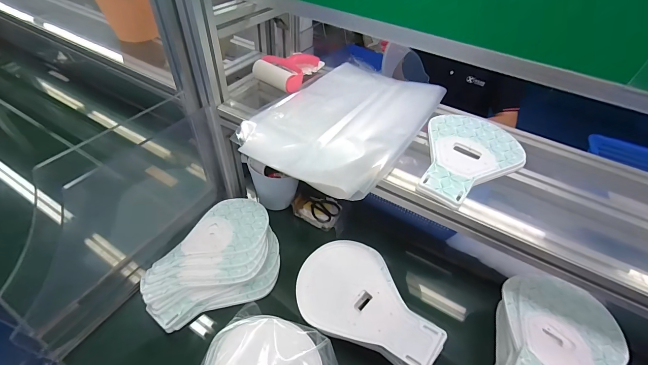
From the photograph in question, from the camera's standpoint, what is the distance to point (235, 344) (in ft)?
1.59

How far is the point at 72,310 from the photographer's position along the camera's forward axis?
0.59 m

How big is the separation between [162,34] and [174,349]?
60.4 cm

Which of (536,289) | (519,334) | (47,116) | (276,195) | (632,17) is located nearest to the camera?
(632,17)

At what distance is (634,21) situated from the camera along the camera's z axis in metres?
0.37

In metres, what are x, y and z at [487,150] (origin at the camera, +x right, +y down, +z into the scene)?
(0.297, -0.058, 0.534)

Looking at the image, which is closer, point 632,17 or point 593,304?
point 632,17

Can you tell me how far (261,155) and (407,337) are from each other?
1.270 ft

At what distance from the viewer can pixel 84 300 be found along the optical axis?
2.023 ft

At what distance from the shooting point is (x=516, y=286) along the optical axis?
58.2cm

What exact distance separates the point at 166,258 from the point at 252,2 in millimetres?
554

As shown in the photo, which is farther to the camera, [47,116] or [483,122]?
[47,116]

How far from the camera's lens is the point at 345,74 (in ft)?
2.25

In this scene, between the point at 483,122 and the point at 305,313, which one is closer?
the point at 305,313

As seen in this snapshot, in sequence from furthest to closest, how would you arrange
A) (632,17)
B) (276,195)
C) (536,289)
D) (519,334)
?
(276,195), (536,289), (519,334), (632,17)

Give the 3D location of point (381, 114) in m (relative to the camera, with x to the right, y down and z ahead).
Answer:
(0.114, -0.134, 0.582)

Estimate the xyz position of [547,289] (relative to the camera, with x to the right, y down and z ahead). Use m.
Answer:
(0.435, 0.208, 0.573)

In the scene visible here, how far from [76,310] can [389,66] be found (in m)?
1.02

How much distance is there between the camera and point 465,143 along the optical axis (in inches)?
21.46

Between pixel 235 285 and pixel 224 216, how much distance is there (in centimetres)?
16.6

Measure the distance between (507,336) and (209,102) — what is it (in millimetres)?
724

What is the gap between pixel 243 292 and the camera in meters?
0.64

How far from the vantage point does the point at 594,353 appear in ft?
1.64
